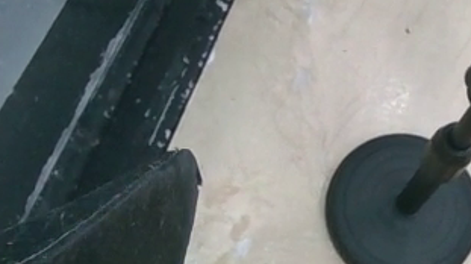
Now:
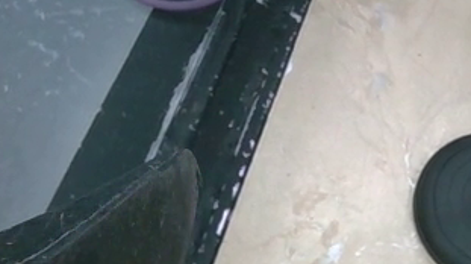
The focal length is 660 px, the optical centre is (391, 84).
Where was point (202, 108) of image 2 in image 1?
[118, 95]
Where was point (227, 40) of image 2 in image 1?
[150, 26]
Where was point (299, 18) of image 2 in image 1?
[225, 7]
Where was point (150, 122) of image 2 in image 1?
[64, 107]
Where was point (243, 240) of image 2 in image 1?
hidden
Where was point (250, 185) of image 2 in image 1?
hidden
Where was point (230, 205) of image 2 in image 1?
hidden
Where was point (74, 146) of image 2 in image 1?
out of view
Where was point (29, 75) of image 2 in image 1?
out of view
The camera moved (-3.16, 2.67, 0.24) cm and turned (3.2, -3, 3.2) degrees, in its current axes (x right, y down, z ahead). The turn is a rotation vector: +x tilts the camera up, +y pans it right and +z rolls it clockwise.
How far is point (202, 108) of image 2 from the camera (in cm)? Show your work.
Match in image 1: (118, 95)
Lens distortion: small
With the camera's turn undone = (118, 95) rotated by (-3.2, 3, -3.2) degrees = (159, 145)
Shift in x = 159 - 202 = -43 px
Pixels from centre = 159 - 391 = -232 px
Depth = (focal length × move right - pixels from centre × move ahead) / shift = (660 × (-3.16) - (-232) × 0.24) / (-43) = (-2085.6 - (-55.68)) / (-43) = -2029.92 / (-43) = 47.2 cm
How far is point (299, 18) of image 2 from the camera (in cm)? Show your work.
Match in image 1: (225, 7)
Lens distortion: small
With the camera's turn undone = (225, 7) rotated by (-3.2, 3, -3.2) degrees = (259, 53)
Shift in x = 259 - 299 = -40 px
Pixels from centre = 259 - 391 = -132 px
Depth = (focal length × move right - pixels from centre × move ahead) / shift = (660 × (-3.16) - (-132) × 0.24) / (-40) = (-2085.6 - (-31.68)) / (-40) = -2053.92 / (-40) = 51.3 cm
